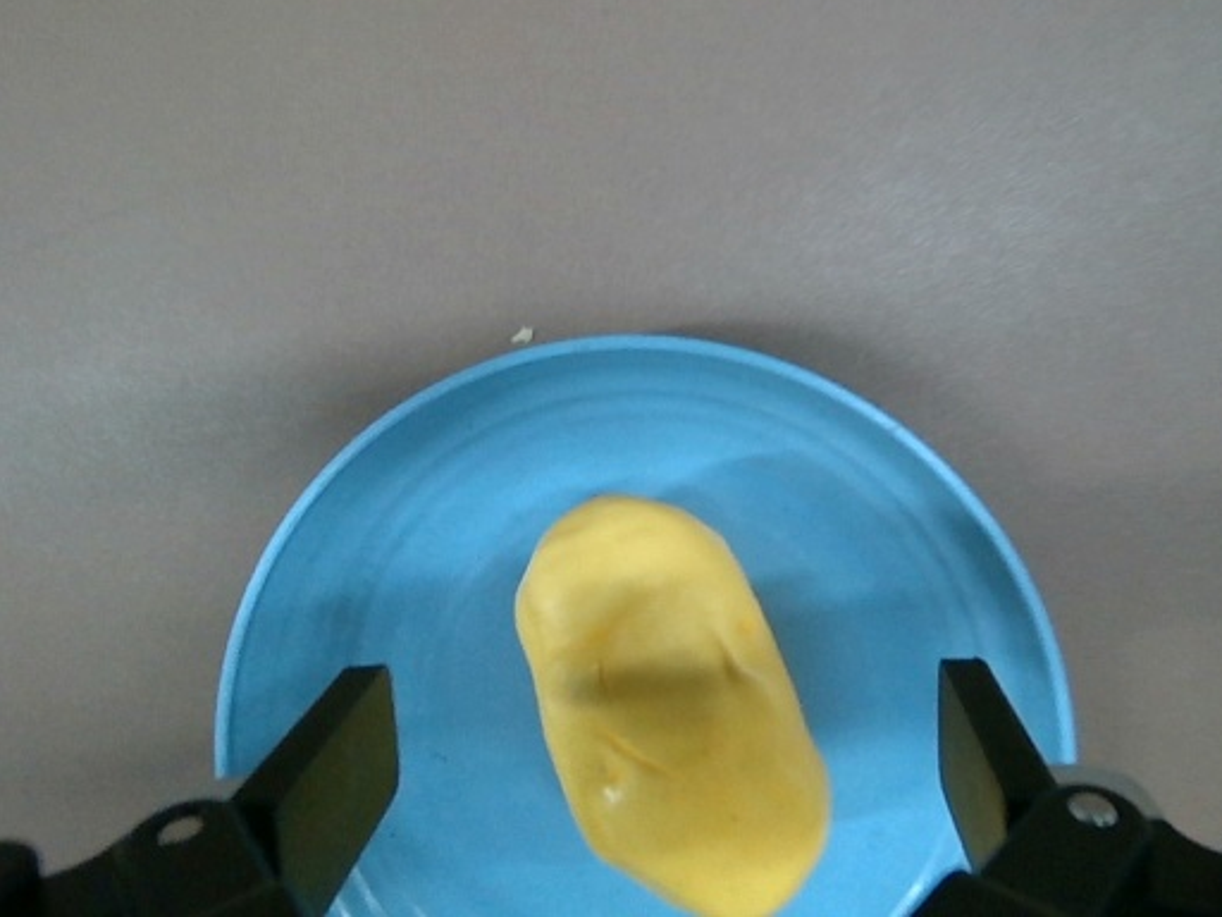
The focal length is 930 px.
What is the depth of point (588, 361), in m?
0.22
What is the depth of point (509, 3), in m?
0.23
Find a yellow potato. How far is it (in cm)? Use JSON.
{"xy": [693, 779], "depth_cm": 18.4}
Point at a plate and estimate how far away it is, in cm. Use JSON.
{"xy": [879, 569], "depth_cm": 22.3}
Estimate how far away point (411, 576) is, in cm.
22.7
